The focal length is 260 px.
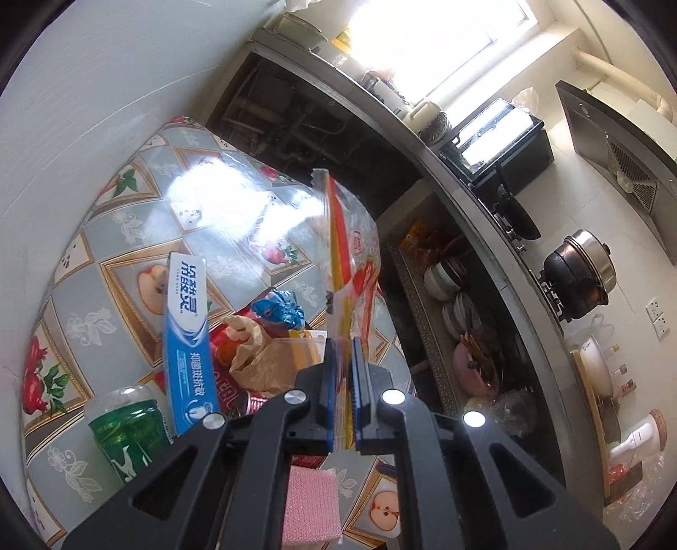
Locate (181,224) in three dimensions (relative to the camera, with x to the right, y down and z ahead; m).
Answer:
(-0.229, -0.090, 0.324)

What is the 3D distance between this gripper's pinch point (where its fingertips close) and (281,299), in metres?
0.188

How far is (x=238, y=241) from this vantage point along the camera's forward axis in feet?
1.284

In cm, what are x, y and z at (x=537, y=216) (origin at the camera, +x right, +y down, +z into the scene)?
(106.7, -36.9, 105.7)

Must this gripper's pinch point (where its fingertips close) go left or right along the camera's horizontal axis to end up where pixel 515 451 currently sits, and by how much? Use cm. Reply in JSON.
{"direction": "right", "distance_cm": 5.0}

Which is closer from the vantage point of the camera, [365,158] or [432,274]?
[432,274]

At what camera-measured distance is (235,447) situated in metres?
0.062

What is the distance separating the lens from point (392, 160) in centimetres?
141.9

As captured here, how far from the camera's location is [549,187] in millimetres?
1010

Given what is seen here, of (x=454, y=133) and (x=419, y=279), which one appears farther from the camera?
(x=454, y=133)

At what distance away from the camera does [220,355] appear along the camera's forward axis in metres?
0.262

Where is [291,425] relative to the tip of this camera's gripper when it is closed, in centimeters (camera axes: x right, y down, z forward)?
(-1.5, 1.0, -5.6)

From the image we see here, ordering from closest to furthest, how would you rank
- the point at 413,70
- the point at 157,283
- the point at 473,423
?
the point at 473,423
the point at 157,283
the point at 413,70

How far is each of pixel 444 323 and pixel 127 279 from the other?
1.046 m

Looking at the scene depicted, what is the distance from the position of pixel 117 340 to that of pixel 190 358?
87 millimetres

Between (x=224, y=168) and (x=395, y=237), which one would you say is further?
(x=395, y=237)

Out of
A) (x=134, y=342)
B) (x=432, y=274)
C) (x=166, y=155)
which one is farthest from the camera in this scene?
(x=432, y=274)

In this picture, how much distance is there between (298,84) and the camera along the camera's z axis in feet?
2.880

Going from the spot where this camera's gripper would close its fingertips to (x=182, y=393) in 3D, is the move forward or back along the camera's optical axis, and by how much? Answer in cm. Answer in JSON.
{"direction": "forward", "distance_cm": 5.5}

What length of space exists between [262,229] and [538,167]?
1.489m

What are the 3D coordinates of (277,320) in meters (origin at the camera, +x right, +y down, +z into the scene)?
(-0.068, 0.040, 0.285)

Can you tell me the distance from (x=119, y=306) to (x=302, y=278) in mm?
298

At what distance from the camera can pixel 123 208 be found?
253mm

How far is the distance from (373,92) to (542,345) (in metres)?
1.480

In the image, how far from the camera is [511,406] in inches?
24.09

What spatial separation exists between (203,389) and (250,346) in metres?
0.063

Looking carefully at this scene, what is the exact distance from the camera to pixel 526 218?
82.3 cm
